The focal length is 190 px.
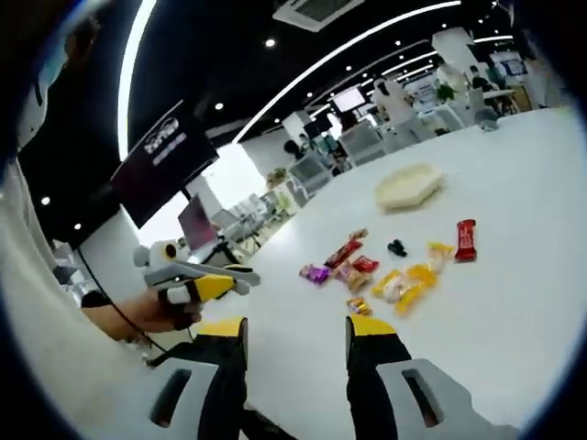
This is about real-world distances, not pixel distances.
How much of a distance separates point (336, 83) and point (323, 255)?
5970 mm

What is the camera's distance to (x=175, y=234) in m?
3.581

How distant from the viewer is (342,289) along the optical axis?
0.308 meters

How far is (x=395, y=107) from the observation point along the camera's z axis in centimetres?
181.5

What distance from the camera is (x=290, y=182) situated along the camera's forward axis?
3923 mm

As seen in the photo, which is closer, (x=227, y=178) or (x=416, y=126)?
(x=416, y=126)

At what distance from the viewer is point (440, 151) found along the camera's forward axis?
55.8 centimetres

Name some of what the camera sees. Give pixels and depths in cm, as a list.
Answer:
- container [408,184]: 47.0 cm
- snacks [404,283]: 21.2 cm

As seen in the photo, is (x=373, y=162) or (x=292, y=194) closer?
(x=373, y=162)

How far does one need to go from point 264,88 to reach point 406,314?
180.55 inches

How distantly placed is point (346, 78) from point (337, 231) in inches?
229.19

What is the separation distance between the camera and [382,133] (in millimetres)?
2171

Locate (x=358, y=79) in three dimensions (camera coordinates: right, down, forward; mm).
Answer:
(1910, -4666, 4557)

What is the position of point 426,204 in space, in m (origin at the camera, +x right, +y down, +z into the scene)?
(0.285, -0.051, 0.360)

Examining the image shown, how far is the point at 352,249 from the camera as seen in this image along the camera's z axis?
0.385m

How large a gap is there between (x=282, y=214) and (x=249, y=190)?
4.445 feet

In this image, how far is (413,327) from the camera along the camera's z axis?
17.1 cm

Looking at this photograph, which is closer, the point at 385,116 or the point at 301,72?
the point at 385,116
